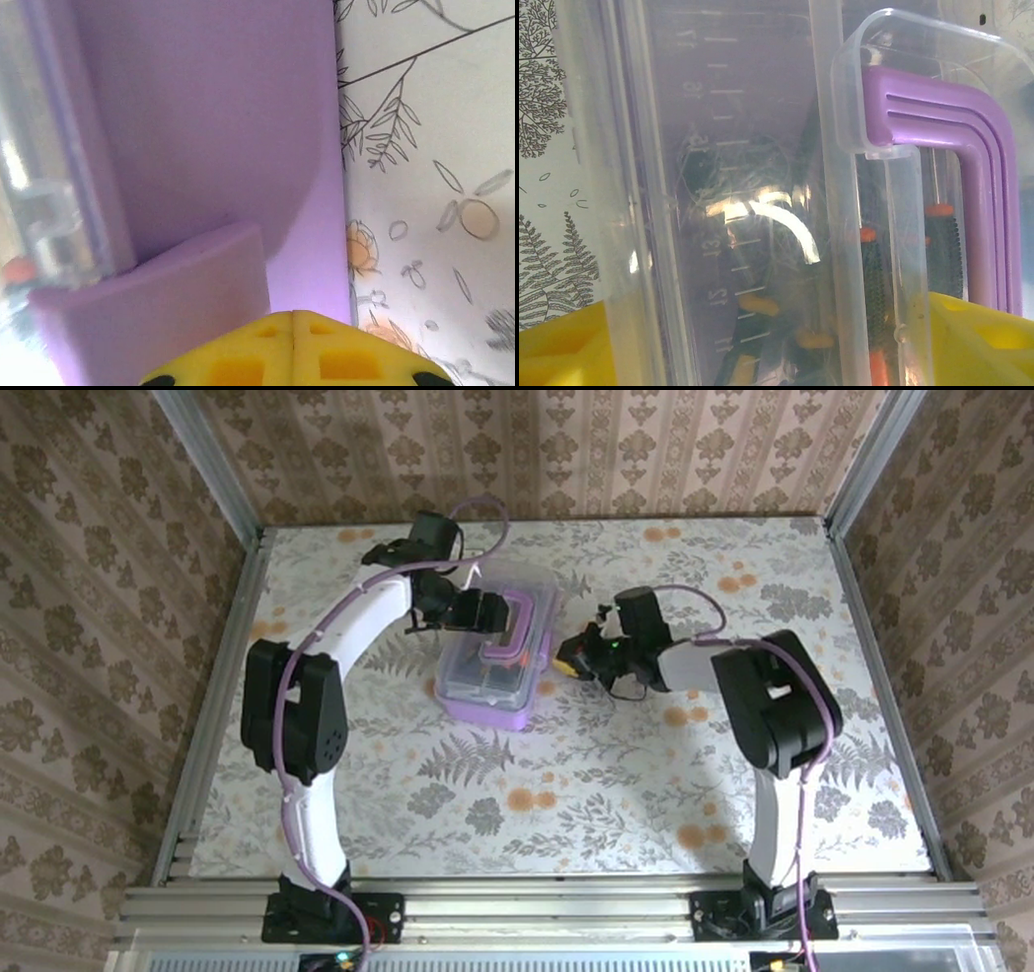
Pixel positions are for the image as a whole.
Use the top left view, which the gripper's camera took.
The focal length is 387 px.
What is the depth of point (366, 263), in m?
0.122
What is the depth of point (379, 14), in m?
0.092
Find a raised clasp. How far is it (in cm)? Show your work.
Pixel: (157, 292)
Edges: (53, 361), (267, 287)
Span in pixels = sqrt((267 - 53)**2 + (361 - 287)**2) = 226 px
Physical span ~ 4.6 cm
Distance from the camera = focal length * physical span / span in pixels = 387 * 4.6 / 226 = 7.9 cm
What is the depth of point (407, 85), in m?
0.091
